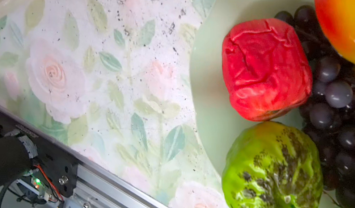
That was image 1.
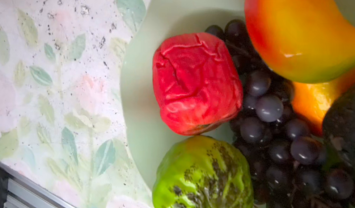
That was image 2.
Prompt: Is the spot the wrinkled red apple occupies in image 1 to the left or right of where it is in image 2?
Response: right

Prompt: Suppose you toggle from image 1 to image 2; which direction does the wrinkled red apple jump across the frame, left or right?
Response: left

